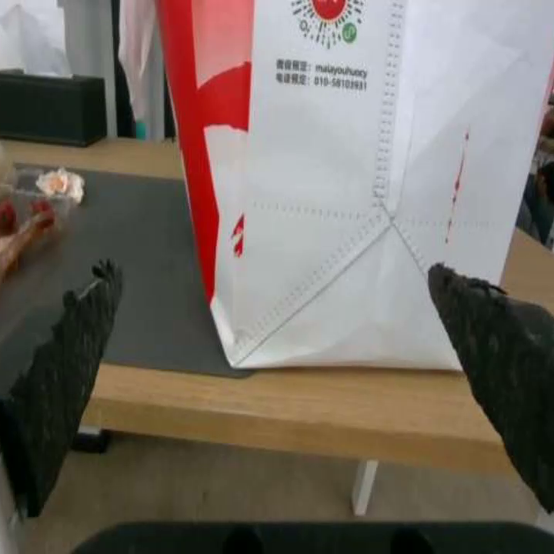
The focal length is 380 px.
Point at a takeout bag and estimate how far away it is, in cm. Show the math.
Pixel: (371, 199)
Endpoints: (186, 185), (524, 185)
Span in the image = 524 - 186 = 338 px
Real span ≈ 24.1 cm
Depth = focal length * real span / span in the image = 380 * 24.1 / 338 = 27.1 cm
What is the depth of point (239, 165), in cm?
24.6
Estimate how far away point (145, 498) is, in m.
1.127
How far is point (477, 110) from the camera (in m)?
0.235
